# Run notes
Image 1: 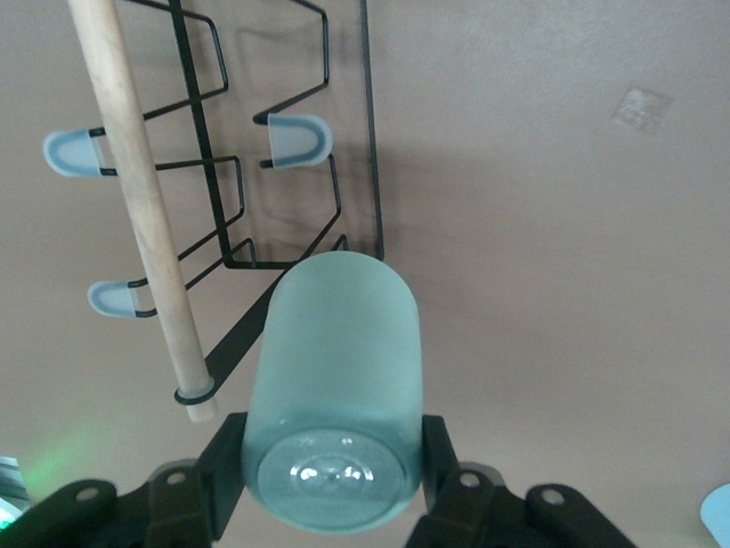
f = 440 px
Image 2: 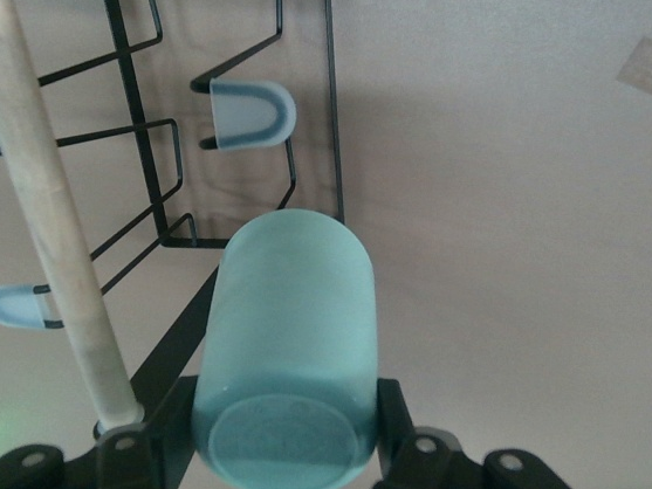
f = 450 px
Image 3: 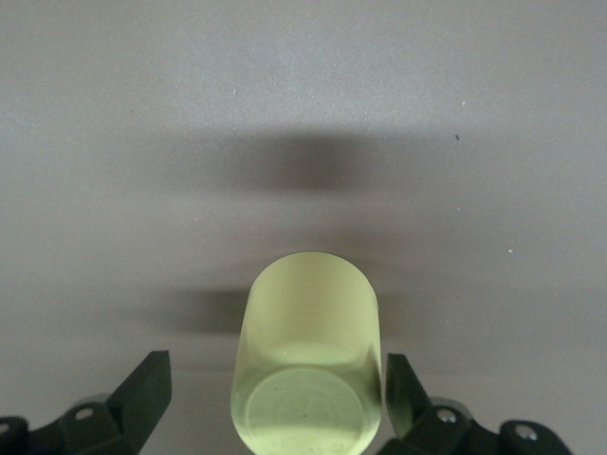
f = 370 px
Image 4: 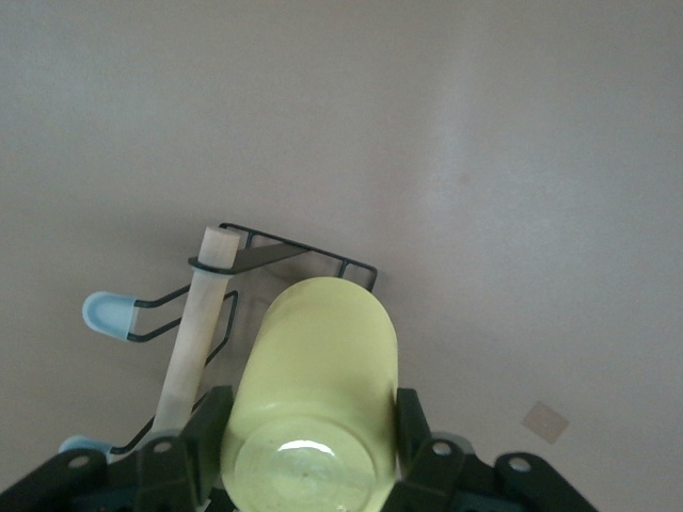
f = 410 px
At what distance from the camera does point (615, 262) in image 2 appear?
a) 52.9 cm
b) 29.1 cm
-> b
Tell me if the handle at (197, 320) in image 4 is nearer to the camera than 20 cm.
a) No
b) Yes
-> b
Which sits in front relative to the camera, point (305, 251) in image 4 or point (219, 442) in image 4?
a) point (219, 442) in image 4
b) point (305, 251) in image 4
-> a
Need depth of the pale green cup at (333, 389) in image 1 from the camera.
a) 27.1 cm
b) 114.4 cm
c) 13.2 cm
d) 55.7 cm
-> c
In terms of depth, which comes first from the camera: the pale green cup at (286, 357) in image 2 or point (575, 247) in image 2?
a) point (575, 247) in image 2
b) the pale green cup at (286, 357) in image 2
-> b
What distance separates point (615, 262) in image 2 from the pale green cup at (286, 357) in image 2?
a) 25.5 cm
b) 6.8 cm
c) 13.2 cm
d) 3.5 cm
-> a
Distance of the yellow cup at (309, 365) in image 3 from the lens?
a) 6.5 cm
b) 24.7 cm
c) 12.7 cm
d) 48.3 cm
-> c
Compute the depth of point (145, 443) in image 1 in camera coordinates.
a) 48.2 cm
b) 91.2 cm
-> a
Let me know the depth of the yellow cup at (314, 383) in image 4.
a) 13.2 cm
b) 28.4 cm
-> a
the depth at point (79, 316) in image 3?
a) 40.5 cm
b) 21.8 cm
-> b
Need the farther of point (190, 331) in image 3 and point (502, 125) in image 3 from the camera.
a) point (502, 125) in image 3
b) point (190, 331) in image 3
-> b
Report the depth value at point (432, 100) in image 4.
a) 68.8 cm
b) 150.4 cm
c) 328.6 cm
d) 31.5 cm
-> d
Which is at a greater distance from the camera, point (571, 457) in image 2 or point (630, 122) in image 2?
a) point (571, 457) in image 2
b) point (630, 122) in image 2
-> a
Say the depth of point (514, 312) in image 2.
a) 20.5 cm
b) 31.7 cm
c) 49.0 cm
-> b
